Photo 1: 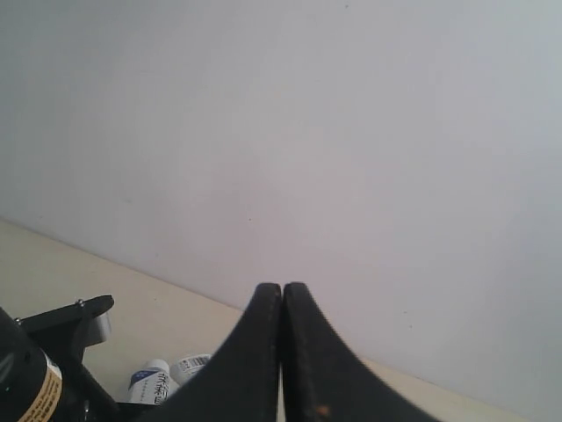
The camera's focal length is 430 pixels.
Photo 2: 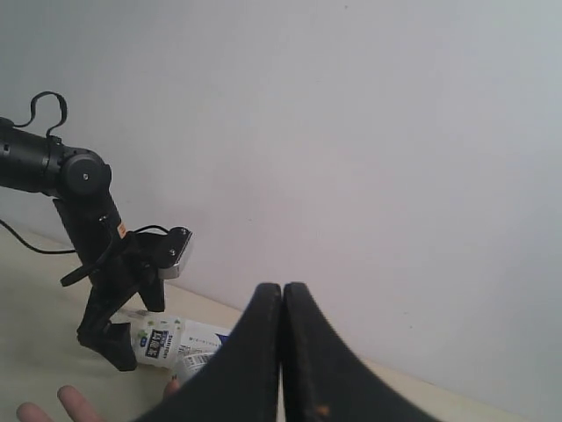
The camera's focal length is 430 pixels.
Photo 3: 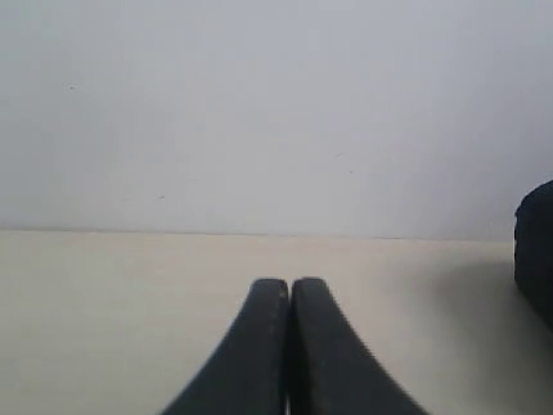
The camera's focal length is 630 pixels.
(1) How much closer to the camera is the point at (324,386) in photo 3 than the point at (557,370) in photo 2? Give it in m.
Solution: 0.582 meters
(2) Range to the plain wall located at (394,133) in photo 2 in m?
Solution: 0.656 meters
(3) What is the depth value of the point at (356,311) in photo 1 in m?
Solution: 0.724 meters
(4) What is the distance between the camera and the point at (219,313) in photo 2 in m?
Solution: 0.751 meters
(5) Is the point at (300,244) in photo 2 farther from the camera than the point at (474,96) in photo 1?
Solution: Yep
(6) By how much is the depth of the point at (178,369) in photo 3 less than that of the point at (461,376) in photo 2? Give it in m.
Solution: 0.204 meters
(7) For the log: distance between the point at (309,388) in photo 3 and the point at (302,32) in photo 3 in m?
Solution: 0.565 meters
